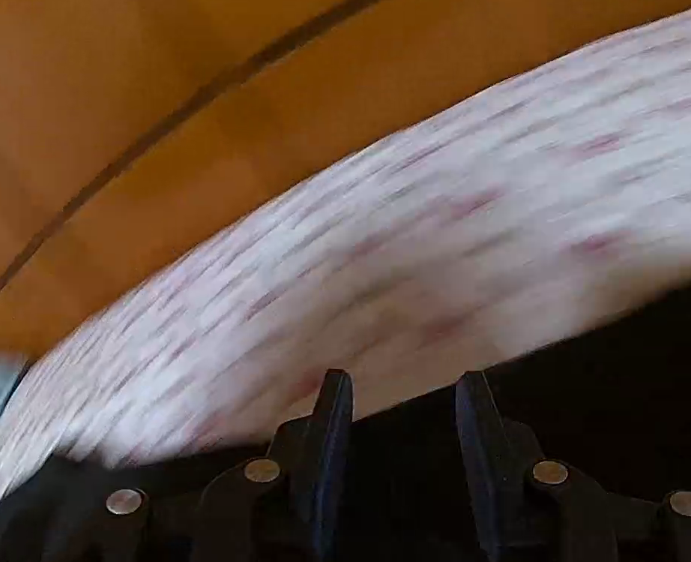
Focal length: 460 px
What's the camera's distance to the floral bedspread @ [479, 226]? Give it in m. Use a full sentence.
Looking through the camera, the floral bedspread @ [479, 226] is about 0.328 m away.
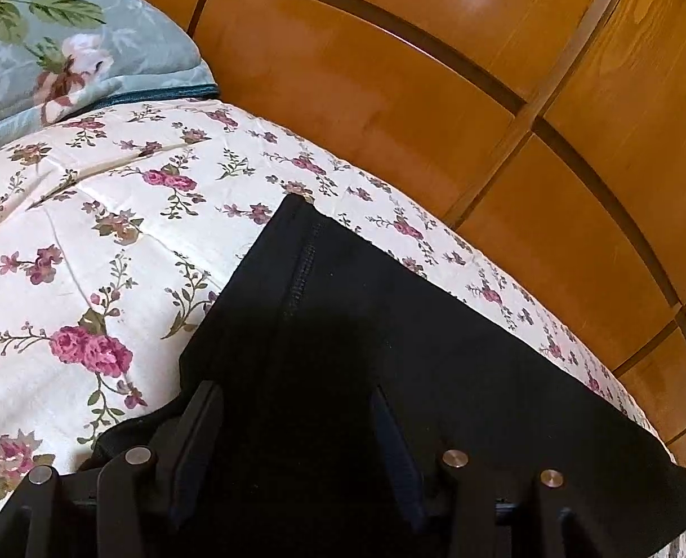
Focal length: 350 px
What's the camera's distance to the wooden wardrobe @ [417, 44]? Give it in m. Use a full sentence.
Looking through the camera, the wooden wardrobe @ [417, 44] is about 0.282 m away.
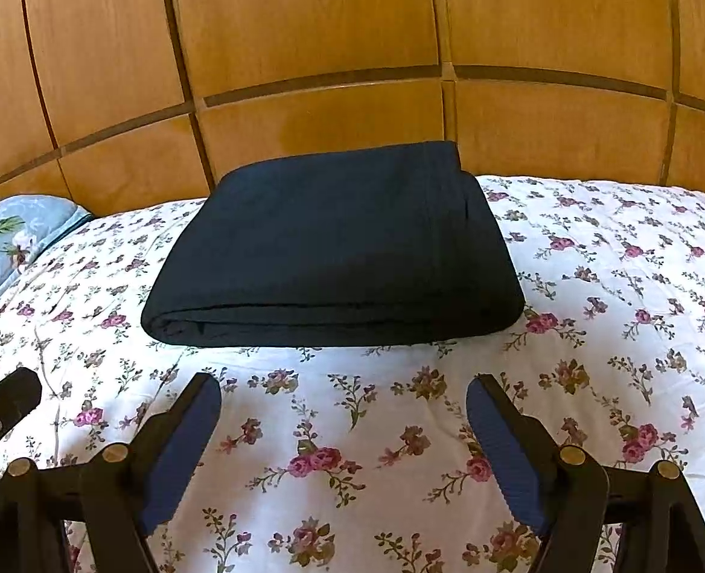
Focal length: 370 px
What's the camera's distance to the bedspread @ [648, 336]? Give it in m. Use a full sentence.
Looking through the camera, the bedspread @ [648, 336] is about 0.216 m away.
